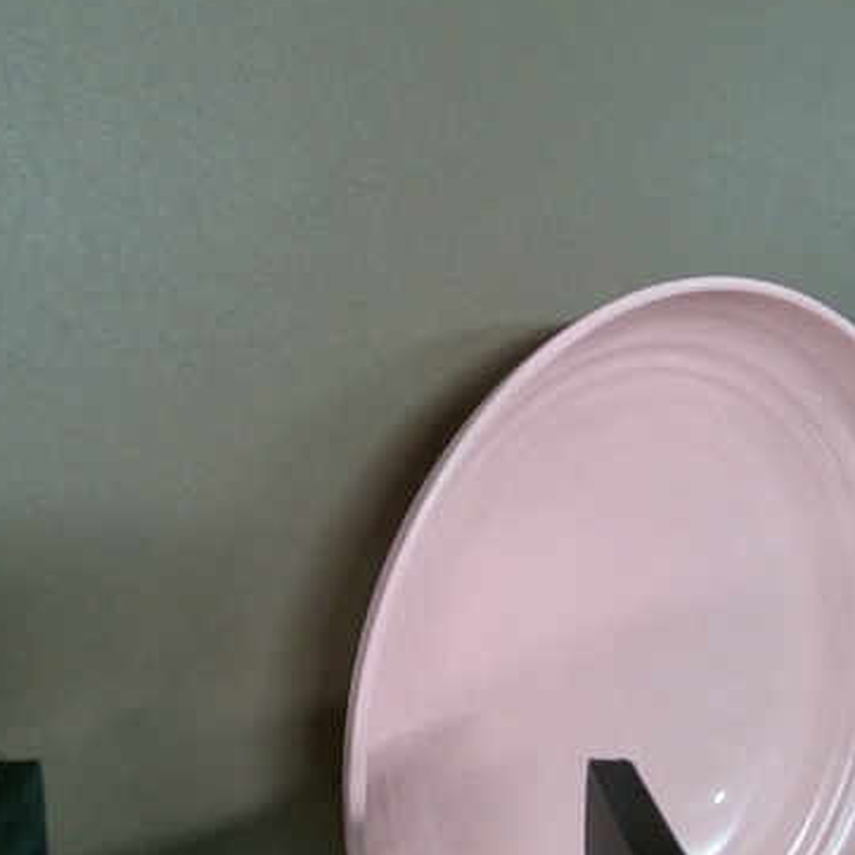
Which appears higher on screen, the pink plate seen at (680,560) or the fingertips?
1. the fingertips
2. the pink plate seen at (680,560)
2. the pink plate seen at (680,560)
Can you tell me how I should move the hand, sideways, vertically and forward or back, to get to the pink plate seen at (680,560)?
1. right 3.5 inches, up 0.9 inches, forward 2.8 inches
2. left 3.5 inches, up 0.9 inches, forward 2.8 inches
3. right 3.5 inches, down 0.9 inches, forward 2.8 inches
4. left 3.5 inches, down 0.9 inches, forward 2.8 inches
1. right 3.5 inches, up 0.9 inches, forward 2.8 inches
